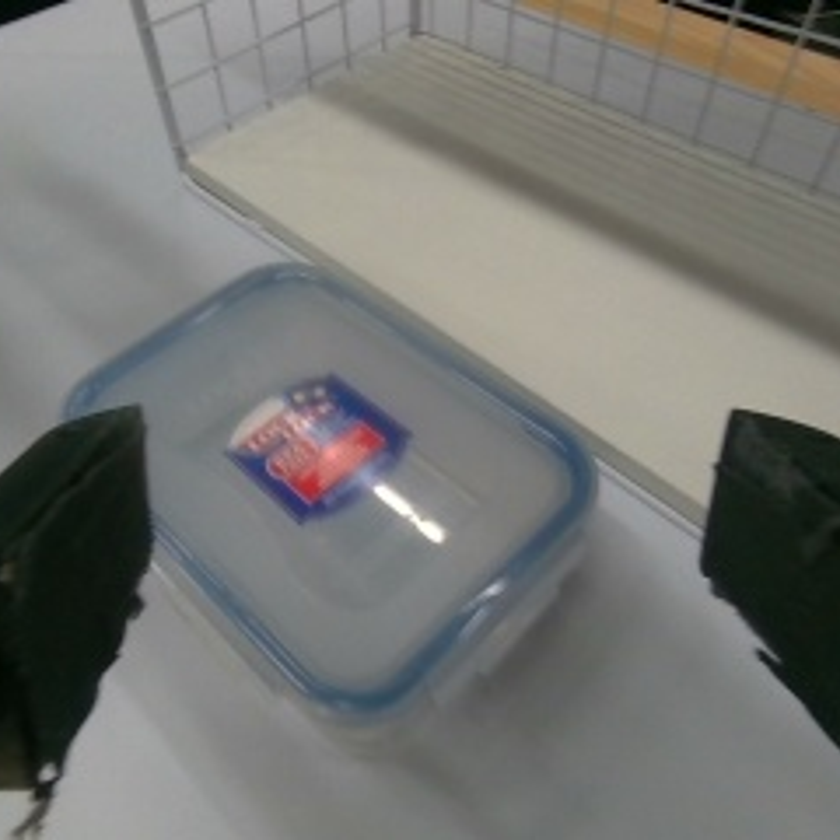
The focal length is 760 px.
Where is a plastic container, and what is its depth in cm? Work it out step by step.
Pixel: (376, 491)
Edge pixels: (196, 613), (451, 358)
Size in the image = √((451 - 196)² + (613 - 358)²) = 361 px
Physical size ≈ 9.2 cm
Distance from the camera = focal length · physical size / size in the image = 760 · 9.2 / 361 = 19.4 cm
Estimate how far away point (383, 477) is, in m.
0.180
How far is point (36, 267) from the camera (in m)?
0.319
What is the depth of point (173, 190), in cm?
34.7
